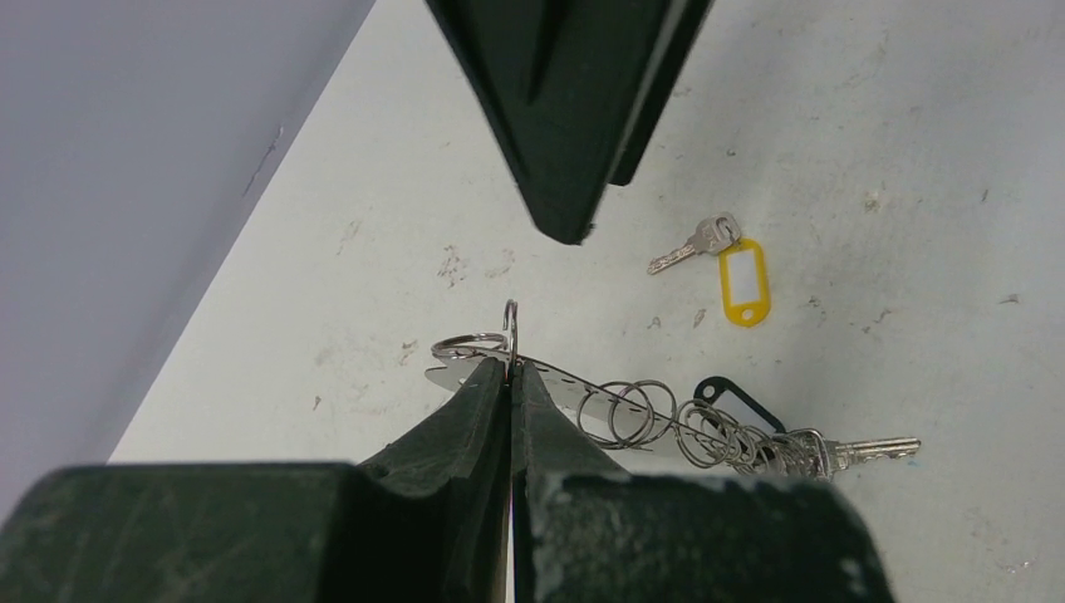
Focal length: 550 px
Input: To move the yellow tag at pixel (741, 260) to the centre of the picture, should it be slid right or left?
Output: Left.
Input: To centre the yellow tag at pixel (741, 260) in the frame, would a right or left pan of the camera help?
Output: Right.
